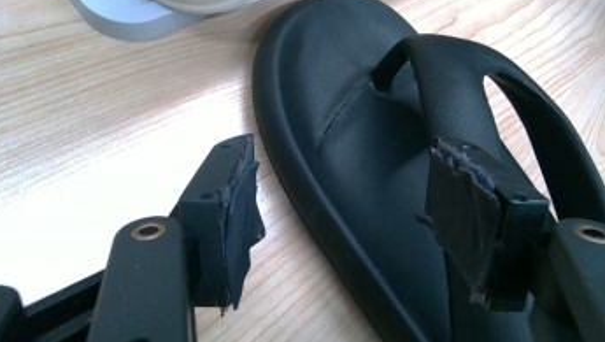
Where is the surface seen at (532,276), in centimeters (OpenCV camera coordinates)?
(4.6, 2.1, 7.5)

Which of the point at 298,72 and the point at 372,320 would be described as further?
the point at 298,72

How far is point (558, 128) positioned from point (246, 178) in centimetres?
14.0

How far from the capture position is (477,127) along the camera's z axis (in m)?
0.137

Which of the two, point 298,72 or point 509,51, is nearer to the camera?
point 298,72

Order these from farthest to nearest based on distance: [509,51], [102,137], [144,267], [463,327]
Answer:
1. [509,51]
2. [102,137]
3. [463,327]
4. [144,267]

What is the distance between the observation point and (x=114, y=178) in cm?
14.9

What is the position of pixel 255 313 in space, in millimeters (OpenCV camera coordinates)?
(-18, 55, 149)

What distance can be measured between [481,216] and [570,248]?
0.018m

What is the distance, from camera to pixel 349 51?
187 mm

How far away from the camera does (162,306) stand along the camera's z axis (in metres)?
0.055

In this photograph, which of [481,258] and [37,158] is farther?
[37,158]

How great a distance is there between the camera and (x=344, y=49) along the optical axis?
18.6 cm

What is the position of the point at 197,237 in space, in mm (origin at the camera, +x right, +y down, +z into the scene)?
(-21, 13, 76)

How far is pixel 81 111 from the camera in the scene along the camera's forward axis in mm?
153

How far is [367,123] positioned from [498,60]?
61mm

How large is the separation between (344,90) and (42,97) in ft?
0.417

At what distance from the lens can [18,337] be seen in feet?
0.187

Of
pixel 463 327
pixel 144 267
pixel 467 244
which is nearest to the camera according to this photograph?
pixel 144 267

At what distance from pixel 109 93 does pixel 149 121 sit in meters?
0.020

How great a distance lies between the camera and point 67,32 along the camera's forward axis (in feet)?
0.534

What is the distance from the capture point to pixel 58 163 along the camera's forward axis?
5.67 inches

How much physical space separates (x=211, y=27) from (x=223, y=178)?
13.0 centimetres
